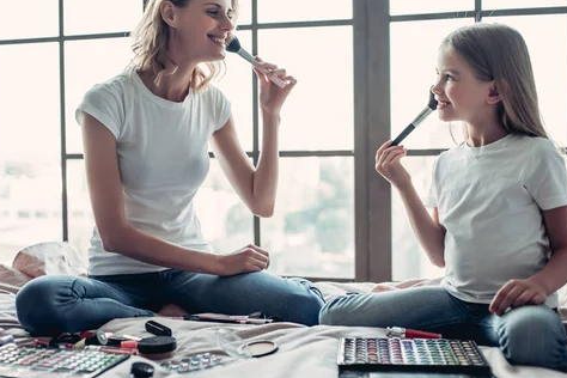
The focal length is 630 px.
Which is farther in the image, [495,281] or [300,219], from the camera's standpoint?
[300,219]

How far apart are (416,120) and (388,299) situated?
39 centimetres

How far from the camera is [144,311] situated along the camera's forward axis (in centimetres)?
130

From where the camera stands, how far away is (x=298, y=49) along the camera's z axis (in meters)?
2.01

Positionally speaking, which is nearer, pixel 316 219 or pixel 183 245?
pixel 183 245

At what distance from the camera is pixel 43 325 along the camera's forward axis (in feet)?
3.73

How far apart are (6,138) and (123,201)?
1.08 meters

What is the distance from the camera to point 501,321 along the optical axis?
1.04 metres

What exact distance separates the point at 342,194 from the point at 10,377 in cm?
129

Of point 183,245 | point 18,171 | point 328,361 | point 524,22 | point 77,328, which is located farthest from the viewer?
point 18,171

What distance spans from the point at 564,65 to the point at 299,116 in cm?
80

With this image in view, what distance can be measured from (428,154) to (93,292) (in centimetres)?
110

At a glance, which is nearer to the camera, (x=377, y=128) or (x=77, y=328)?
(x=77, y=328)

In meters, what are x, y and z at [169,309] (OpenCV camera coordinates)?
(-0.25, 0.26, 1.38)

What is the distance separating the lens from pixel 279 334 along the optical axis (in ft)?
3.58

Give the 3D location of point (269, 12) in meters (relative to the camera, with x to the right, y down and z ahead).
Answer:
(-0.04, -0.57, 2.02)

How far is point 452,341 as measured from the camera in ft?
3.26

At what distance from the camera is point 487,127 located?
129 centimetres

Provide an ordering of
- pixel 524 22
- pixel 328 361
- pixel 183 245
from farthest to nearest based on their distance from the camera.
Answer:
pixel 524 22 > pixel 183 245 > pixel 328 361

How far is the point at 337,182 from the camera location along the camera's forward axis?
200 centimetres

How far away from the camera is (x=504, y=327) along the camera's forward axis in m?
1.00

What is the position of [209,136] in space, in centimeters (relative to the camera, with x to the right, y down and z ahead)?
(-19, -13, 159)

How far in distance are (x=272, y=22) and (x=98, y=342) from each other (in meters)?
1.27
